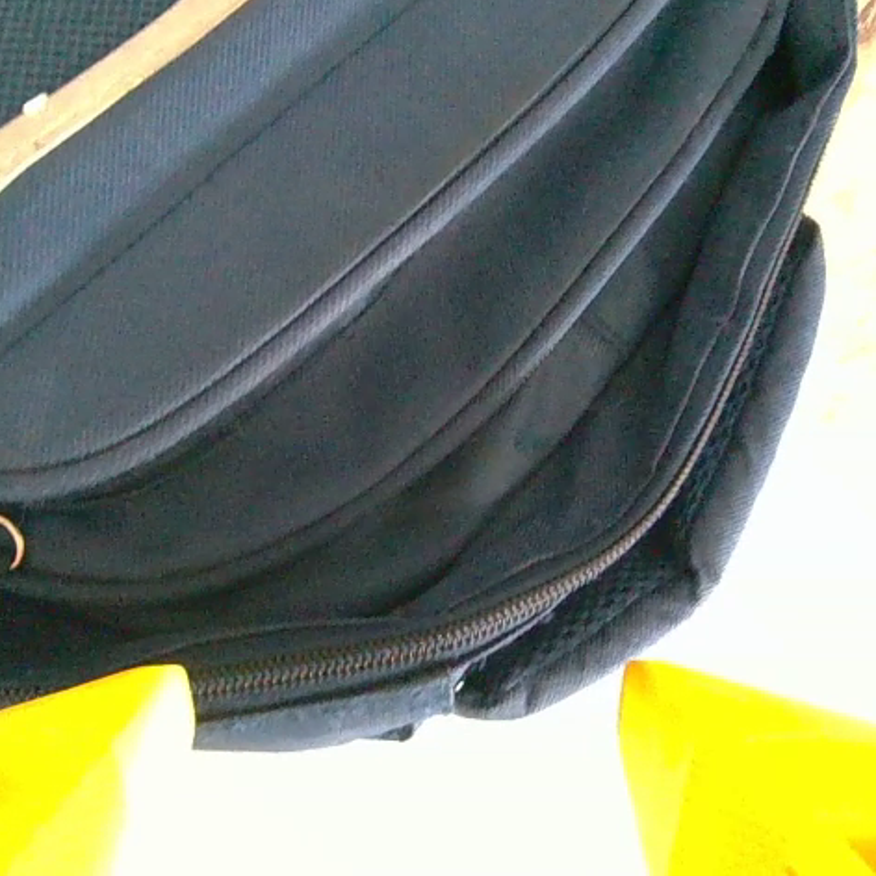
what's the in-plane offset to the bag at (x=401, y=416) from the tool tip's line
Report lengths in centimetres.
Left: 0.0 cm; up: 1.1 cm
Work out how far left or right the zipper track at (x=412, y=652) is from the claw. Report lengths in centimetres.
Right: 0.2 cm
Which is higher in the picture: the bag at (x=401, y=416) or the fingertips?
The bag at (x=401, y=416)
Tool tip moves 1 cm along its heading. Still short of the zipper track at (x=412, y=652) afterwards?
Yes
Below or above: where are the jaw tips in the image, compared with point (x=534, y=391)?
Below
